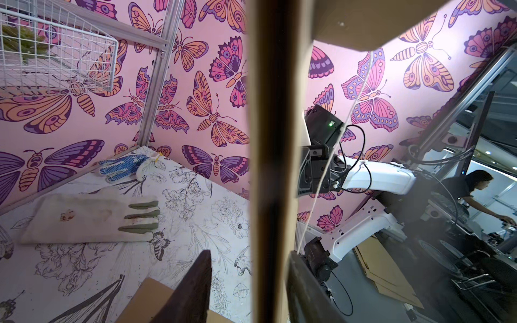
Input: Planning a pinch grasp: is the blue glove located at (119, 168) narrower than the 130 mm finger gap?
A. No B. Yes
Output: B
Input: closer to camera: the white glove located at (105, 217) or the blue glove located at (119, 168)?
A. the white glove B. the blue glove
Output: A
Input: Distance between the white glove located at (105, 217) and the blue glove located at (119, 168) please
A. 119 mm B. 46 mm C. 192 mm D. 74 mm
Output: C
